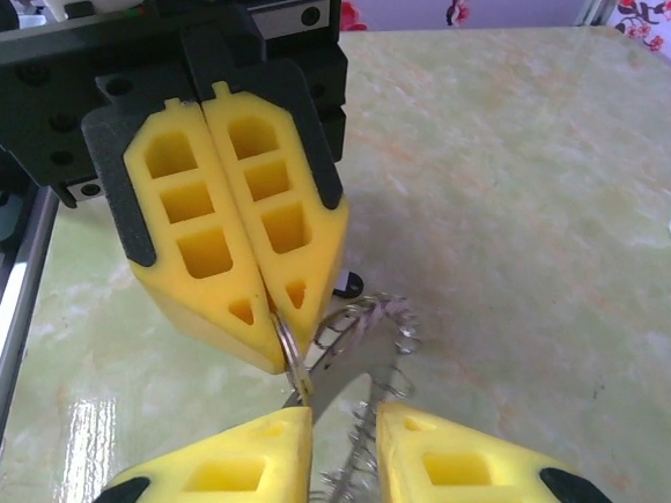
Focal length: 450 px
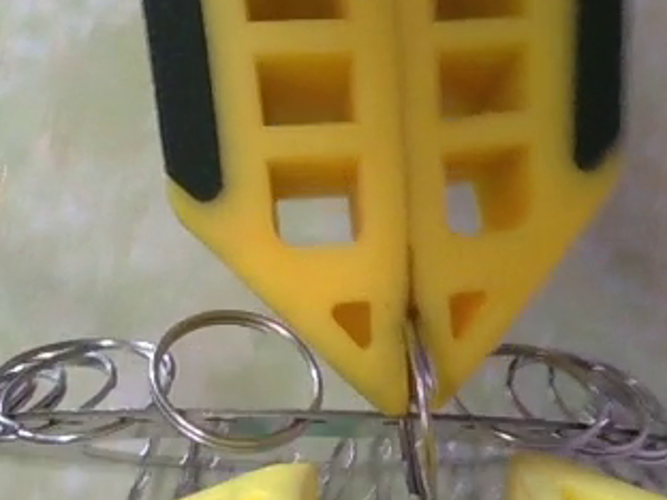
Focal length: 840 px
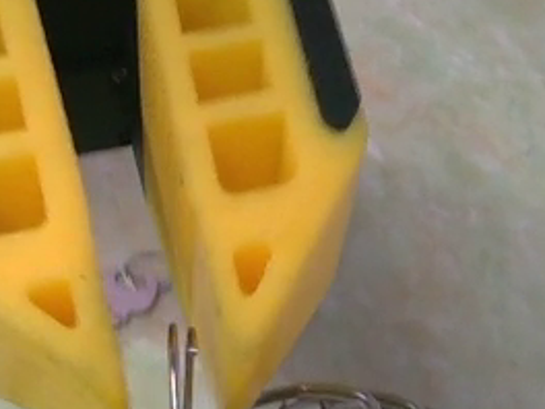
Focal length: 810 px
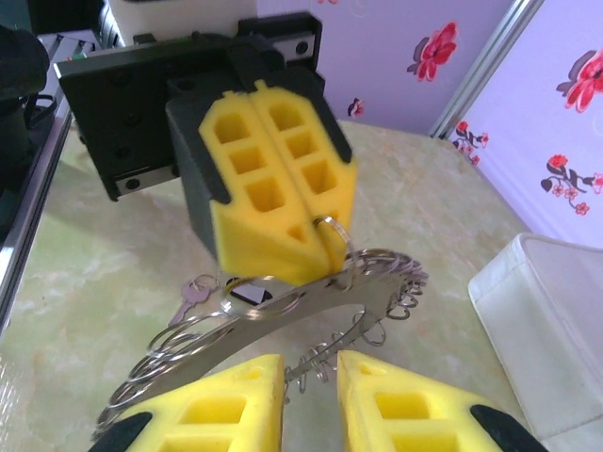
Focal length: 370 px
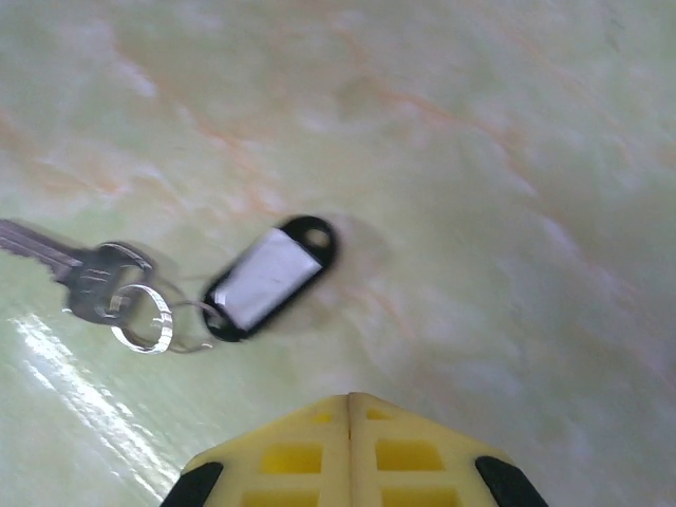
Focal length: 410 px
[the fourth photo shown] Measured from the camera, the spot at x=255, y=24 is 5.6 inches away.
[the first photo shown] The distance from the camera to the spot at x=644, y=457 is 9.8 inches.
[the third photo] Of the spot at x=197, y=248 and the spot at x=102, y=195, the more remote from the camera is the spot at x=102, y=195.
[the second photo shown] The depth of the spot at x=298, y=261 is 3.7 inches.
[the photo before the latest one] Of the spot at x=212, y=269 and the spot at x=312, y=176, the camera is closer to the spot at x=312, y=176.
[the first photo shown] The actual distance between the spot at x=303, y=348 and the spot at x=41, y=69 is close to 3.6 inches.
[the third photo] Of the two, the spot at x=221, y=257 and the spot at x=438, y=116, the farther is the spot at x=438, y=116.
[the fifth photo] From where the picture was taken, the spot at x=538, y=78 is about 5.9 inches away.
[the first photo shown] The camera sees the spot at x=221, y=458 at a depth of 2.8 inches.
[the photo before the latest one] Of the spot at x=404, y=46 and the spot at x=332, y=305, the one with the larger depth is the spot at x=404, y=46.
